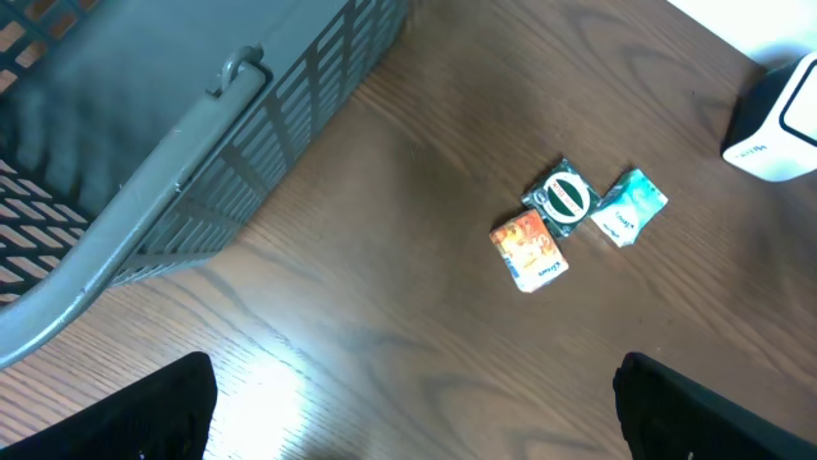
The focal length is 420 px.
Query: Tell me how to nudge the arm so it's aiming right at the basket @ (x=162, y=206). I need it in inches. Count right and down as positive.
Result: -4.1, -0.2
Query: Identify whether the package @ (x=524, y=240) is left or right of the gripper in the image.
Result: right
Query: you're the gripper. is the packet @ (x=563, y=197) less than 9 in from your fingertips?
Result: No.
Query: From the fingertips, how far forward (along the gripper axis) is the basket? I need it in inches.
Result: 3.5
